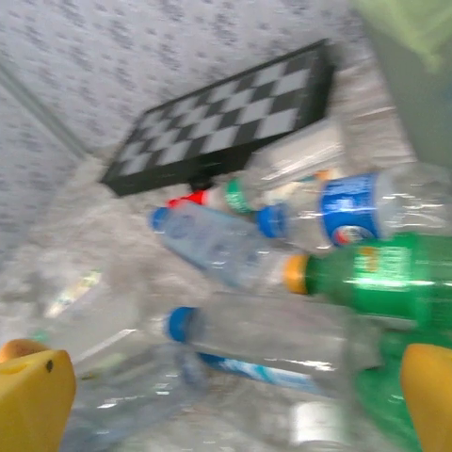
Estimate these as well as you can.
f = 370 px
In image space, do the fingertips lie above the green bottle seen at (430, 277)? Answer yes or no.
no
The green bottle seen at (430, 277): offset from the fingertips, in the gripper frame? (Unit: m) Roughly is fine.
right 0.11 m, down 0.04 m, forward 0.10 m
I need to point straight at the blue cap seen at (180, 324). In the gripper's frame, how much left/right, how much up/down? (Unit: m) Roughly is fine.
left 0.04 m, down 0.13 m
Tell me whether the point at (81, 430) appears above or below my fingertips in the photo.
below
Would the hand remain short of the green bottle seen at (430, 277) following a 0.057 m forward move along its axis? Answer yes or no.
yes
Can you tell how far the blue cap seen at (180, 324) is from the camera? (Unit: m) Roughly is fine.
0.30 m
